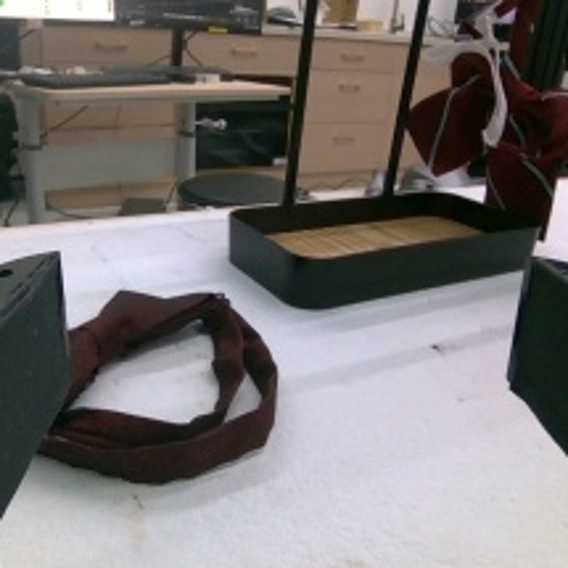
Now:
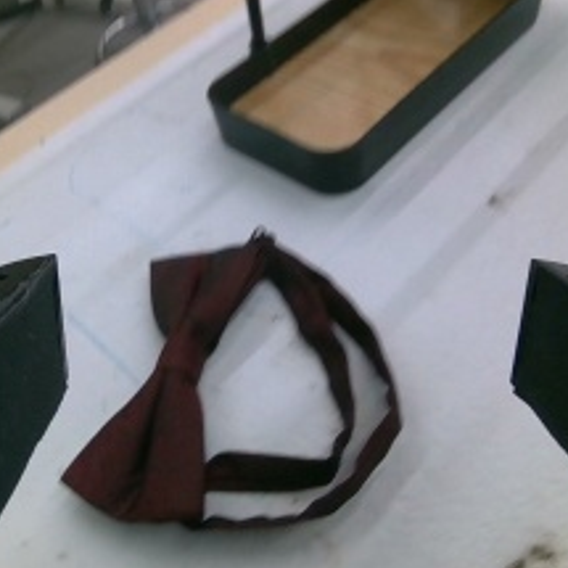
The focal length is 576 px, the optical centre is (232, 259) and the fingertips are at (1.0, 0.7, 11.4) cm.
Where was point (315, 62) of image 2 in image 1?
[329, 235]
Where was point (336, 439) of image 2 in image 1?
[198, 417]
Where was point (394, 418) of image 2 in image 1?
[261, 428]
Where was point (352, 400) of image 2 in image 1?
[229, 406]
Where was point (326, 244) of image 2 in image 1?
[273, 329]
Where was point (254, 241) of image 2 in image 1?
[209, 294]
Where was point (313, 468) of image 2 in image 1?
[164, 432]
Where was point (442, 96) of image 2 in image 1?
[420, 273]
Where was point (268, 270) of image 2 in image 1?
[210, 318]
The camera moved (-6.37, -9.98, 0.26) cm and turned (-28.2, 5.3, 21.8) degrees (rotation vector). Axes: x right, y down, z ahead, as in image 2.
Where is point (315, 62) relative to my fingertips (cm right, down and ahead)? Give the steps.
Same point in image 1: (329, 235)
Lens distortion: small
Without the rotation = (329, 235) rotated by (28.2, -5.3, -21.8) degrees = (208, -104)
Parallax in y = -104 - 62 = -166 px
Pixels from centre = -104 - 259 = -363 px
Depth = (focal length * move down - pixels from centre * move ahead) / parallax = (576 * (-9.98) - (-363) * 0.26) / (-166) = (-5748.48 - (-94.38)) / (-166) = -5654.1 / (-166) = 34.1 cm
Right of the camera = (x - centre x) * depth / focal length = (315 - 232) * 34.1 / 576 = 4.9 cm
Down from the camera = (y - centre y) * depth / focal length = (62 - 259) * 34.1 / 576 = -11.7 cm
Offset = (right, down, depth) - fingertips = (4.9, -11.7, 34.1) - (1.0, 0.7, 11.4) = (3.9, -12.4, 22.7) cm
Between the fingers? no
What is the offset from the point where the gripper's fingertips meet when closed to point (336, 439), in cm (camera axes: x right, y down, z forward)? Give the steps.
Same point in image 1: (198, 417)
Lens distortion: small
Without the rotation = (198, 417) rotated by (28.2, -5.3, -21.8) degrees = (152, 146)
Parallax in y = 146 - 439 = -293 px
Pixels from centre = 146 - 259 = -113 px
Depth = (focal length * move down - pixels from centre * move ahead) / parallax = (576 * (-9.98) - (-113) * 0.26) / (-293) = (-5748.48 - (-29.38)) / (-293) = -5719.1 / (-293) = 19.5 cm
Right of the camera = (x - centre x) * depth / focal length = (336 - 232) * 19.5 / 576 = 3.5 cm
Down from the camera = (y - centre y) * depth / focal length = (439 - 259) * 19.5 / 576 = 6.1 cm
Offset = (right, down, depth) - fingertips = (3.5, 6.1, 19.5) - (1.0, 0.7, 11.4) = (2.5, 5.4, 8.1) cm
Between the fingers? no
